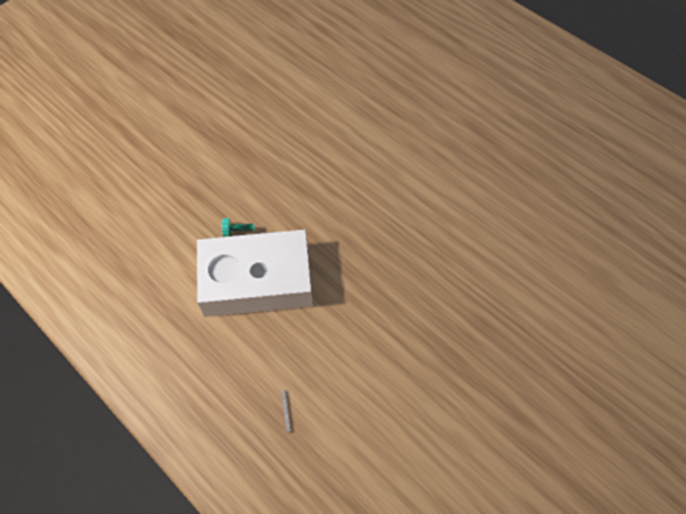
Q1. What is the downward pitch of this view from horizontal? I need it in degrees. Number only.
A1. 61

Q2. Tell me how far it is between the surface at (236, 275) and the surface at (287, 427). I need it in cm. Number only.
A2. 14

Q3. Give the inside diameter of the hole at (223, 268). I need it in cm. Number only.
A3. 3

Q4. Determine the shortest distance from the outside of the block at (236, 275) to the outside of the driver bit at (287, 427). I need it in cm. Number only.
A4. 8

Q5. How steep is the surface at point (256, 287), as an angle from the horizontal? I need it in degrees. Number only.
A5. 0

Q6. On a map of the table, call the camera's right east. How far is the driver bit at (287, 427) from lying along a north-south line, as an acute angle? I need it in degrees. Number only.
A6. 9

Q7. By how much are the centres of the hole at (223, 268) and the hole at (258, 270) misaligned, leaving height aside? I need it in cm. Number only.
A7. 3

